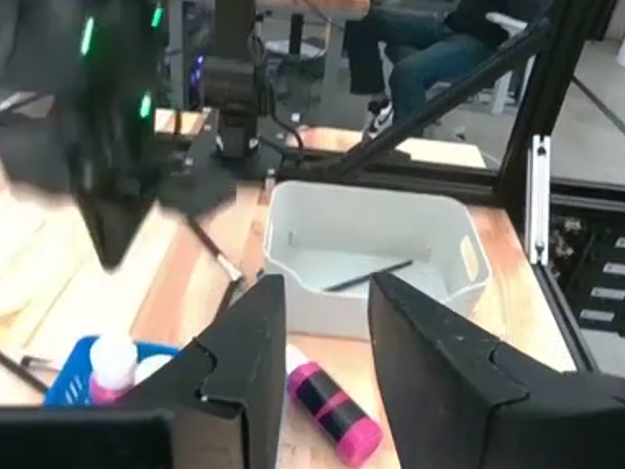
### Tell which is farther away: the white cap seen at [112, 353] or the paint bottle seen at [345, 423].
The paint bottle is the farther one.

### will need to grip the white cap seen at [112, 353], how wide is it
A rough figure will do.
Around 1 inch, I'd say.

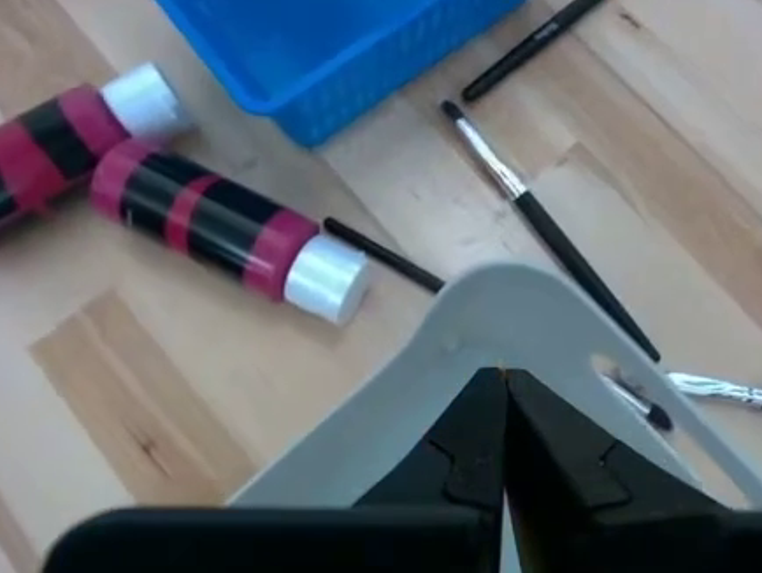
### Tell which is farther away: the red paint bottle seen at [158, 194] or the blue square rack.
The blue square rack is the farther one.

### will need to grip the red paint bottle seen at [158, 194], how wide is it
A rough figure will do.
Around 1 inch, I'd say.

